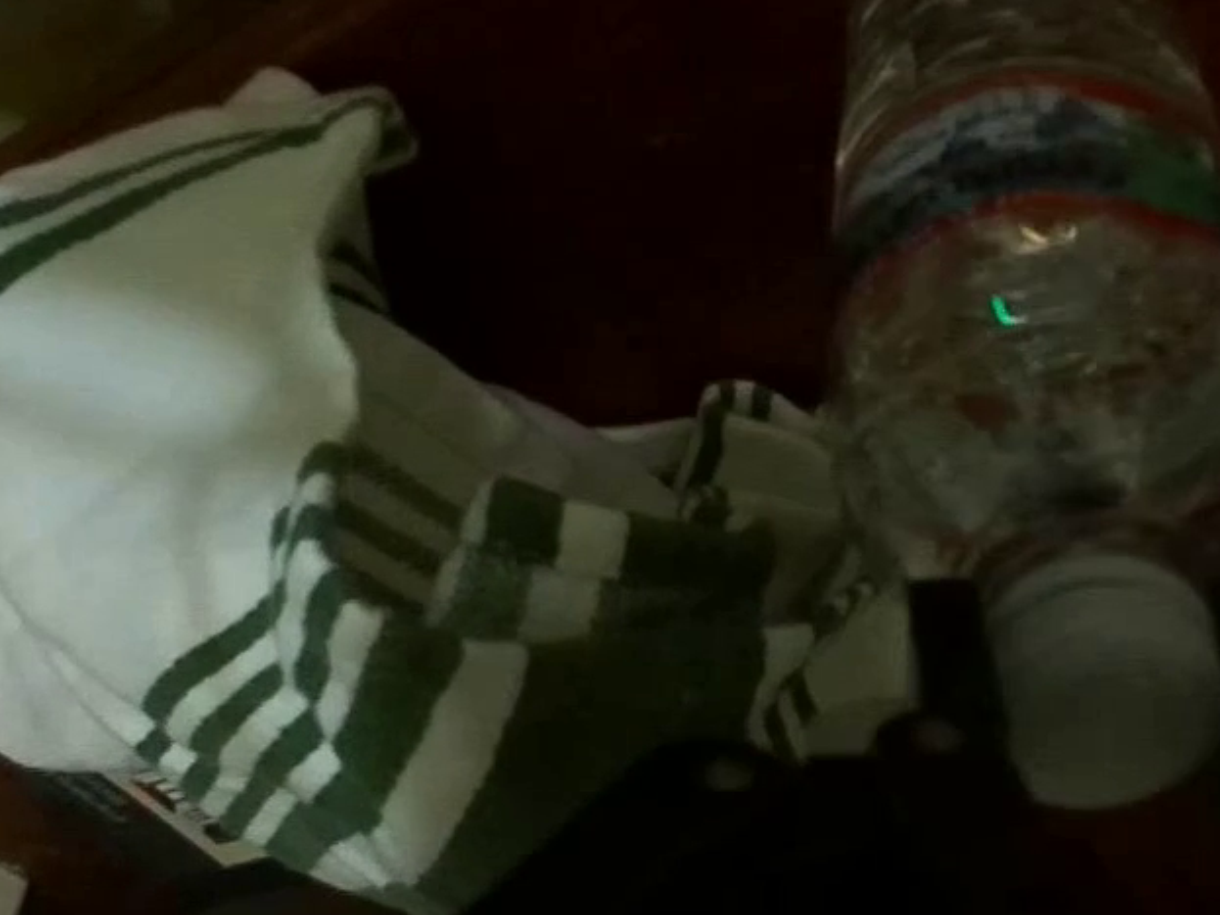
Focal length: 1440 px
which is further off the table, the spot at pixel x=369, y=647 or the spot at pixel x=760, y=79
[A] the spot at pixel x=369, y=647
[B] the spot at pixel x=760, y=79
A
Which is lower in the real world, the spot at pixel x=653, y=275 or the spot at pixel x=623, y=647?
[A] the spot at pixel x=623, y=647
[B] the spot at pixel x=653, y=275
B
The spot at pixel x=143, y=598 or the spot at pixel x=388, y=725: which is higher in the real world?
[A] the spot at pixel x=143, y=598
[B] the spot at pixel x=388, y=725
B
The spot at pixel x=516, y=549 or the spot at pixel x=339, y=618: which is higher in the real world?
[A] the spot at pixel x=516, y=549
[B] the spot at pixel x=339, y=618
B
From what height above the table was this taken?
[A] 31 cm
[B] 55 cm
A
